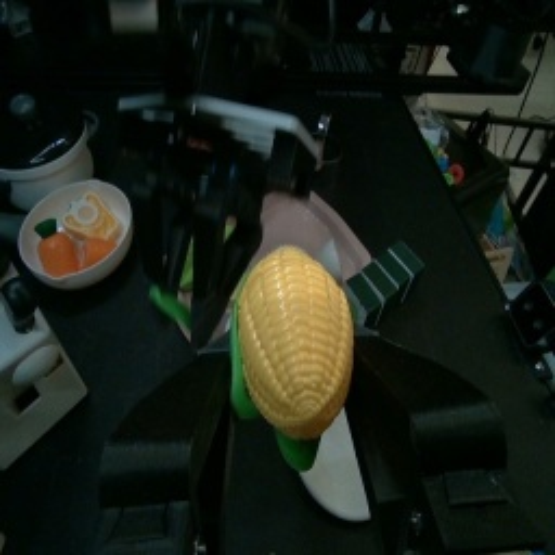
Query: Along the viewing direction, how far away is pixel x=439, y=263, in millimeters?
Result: About 429 millimeters.
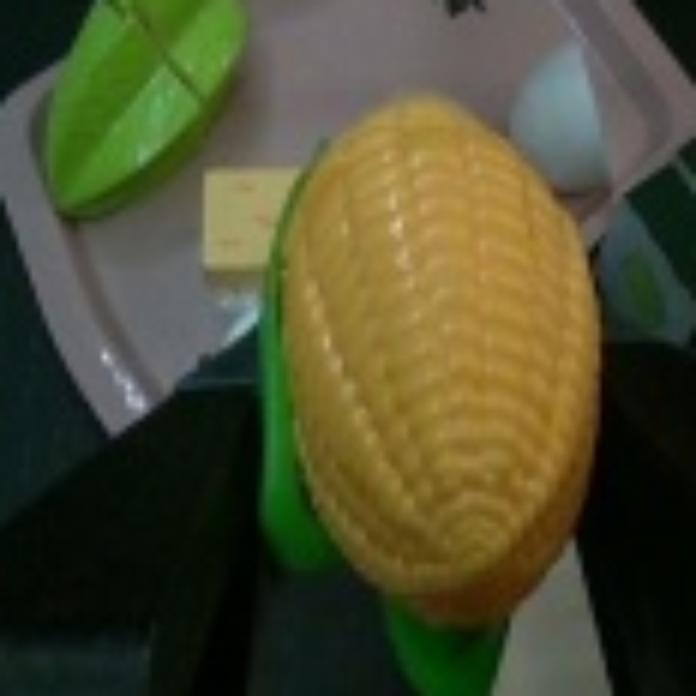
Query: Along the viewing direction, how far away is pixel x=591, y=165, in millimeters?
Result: About 306 millimeters.
